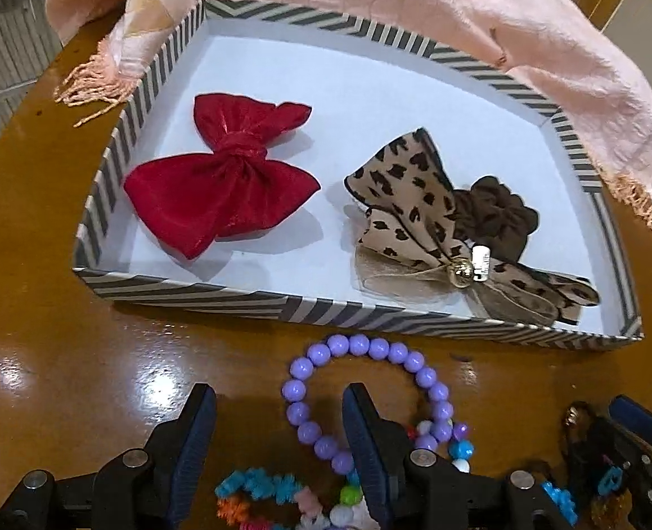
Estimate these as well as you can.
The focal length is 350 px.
Input: please estimate depth for the red bow @ [224, 179]
(Unit: millimeters) Digits only.
Output: 141
Input: How far is the surface at [404, 143] from where the picture was taken? (Unit: millimeters) Digits only.
Output: 128
Input: Between the leopard bow @ [415, 219] and the striped box lid tray @ [224, 295], what's closest to the camera?
Output: striped box lid tray
Input: I want to know how far the round wooden table @ [44, 354] is from the camera. (Unit: millimeters) Digits only.
Output: 113
